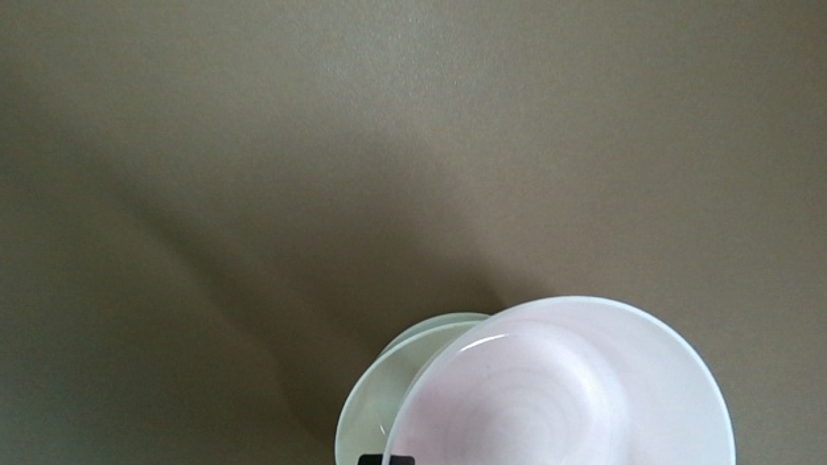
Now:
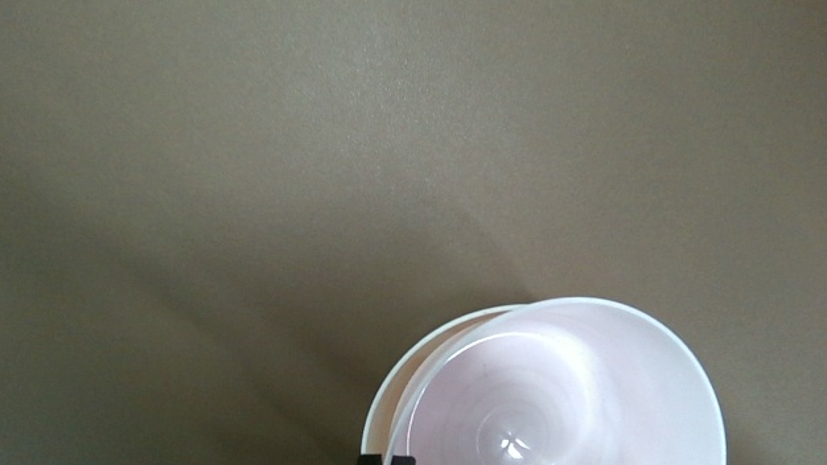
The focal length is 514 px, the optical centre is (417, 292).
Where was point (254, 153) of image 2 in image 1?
[284, 127]
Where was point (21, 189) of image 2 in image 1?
[55, 139]
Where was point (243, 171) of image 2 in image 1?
[272, 142]
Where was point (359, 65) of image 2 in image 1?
[393, 51]
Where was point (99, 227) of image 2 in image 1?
[129, 183]
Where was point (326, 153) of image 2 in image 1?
[353, 134]
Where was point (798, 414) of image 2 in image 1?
[745, 405]
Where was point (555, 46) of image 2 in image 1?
[579, 53]
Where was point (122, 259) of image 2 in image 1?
[149, 215]
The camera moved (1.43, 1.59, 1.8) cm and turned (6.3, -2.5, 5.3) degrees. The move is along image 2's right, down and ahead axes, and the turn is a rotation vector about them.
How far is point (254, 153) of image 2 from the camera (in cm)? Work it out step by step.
Same point in image 1: (284, 127)
Lens distortion: small
Without the rotation = (284, 127) rotated by (-6.3, 2.5, -5.3) degrees = (299, 200)
Shift in y = 200 − 153 = 47 px
Pixels from centre = 200 − 292 = -92 px
Depth = (focal length × move down − pixels from centre × move ahead) ÷ shift = (514 × 1.59 − (-92) × 1.8) ÷ 47 = (817.26 − (-165.6)) ÷ 47 = 982.86 ÷ 47 = 20.9 cm
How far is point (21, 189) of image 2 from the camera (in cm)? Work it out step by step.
Same point in image 1: (55, 139)
Lens distortion: small
Without the rotation = (55, 139) rotated by (-6.3, 2.5, -5.3) degrees = (86, 233)
Shift in x = 86 − 21 = 65 px
Pixels from centre = 86 − 417 = -331 px
Depth = (focal length × move right − pixels from centre × move ahead) ÷ shift = (514 × 1.43 − (-331) × 1.8) ÷ 65 = (735.02 − (-595.8)) ÷ 65 = 1330.82 ÷ 65 = 20.5 cm
